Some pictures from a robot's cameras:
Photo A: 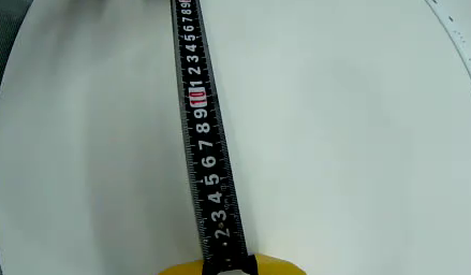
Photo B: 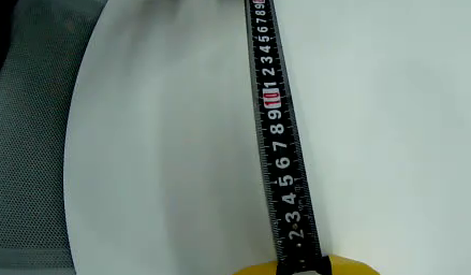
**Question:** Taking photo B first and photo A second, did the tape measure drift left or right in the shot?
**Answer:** left

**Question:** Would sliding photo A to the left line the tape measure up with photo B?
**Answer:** no

